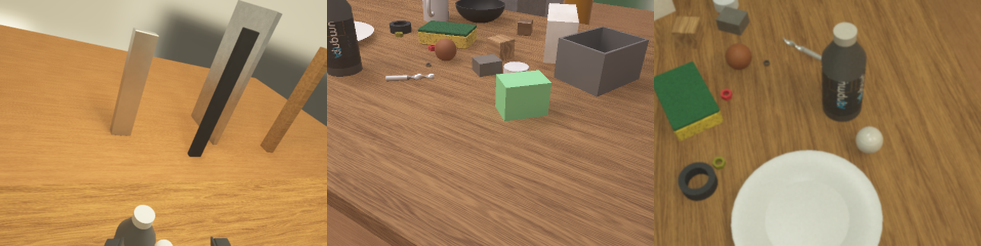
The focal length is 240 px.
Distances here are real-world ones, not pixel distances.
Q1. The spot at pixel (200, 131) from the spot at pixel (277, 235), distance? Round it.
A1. 61 inches

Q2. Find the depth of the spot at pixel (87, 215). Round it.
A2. 19 inches

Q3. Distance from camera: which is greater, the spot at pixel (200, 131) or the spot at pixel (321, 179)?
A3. the spot at pixel (200, 131)

